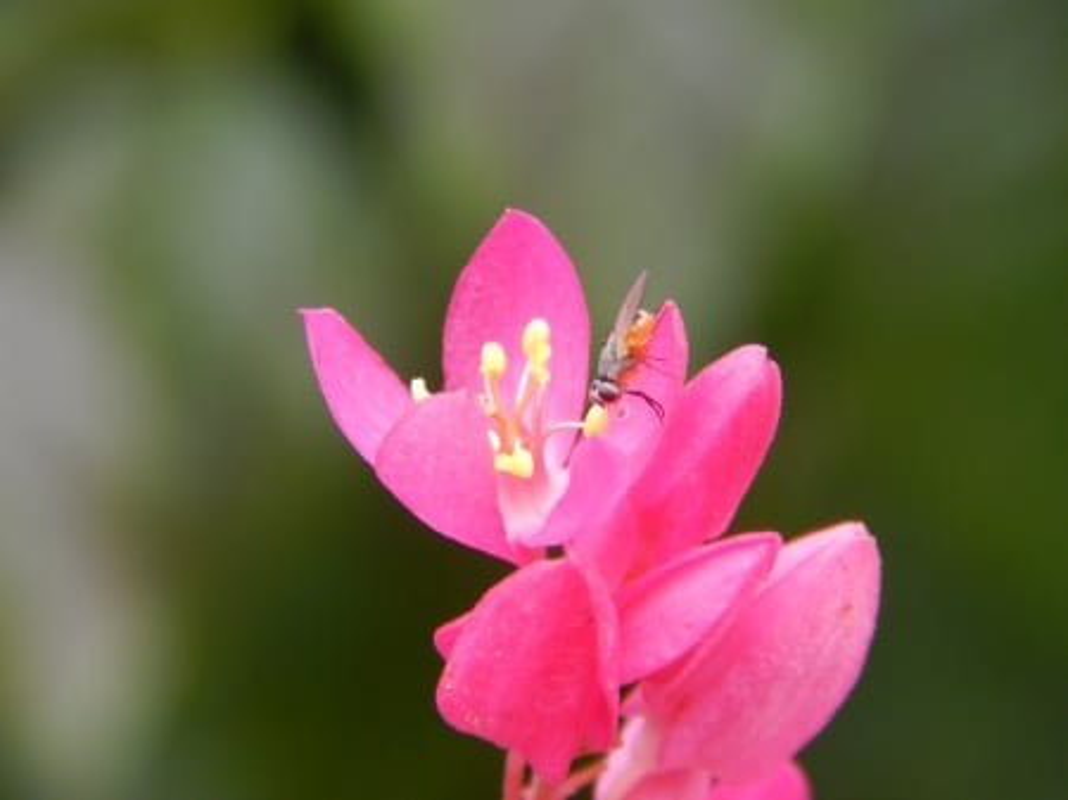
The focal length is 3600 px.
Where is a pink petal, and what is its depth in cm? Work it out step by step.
Location: (774, 663)
Opposite edges: (689, 765), (874, 540)
Size in the image = sqrt((874 - 689)**2 + (765 - 540)**2) = 291 px
Actual size ~ 1.2 cm
Distance = focal length * actual size / size in the image = 3600 * 1.2 / 291 = 14.8 cm
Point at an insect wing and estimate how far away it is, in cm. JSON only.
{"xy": [627, 314], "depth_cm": 14.7}
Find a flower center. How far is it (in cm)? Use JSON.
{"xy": [523, 404], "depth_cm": 15.2}
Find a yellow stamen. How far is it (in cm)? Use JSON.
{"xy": [537, 350], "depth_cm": 15.0}
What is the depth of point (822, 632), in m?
0.142
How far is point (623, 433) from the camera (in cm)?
14.6
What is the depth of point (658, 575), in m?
0.141
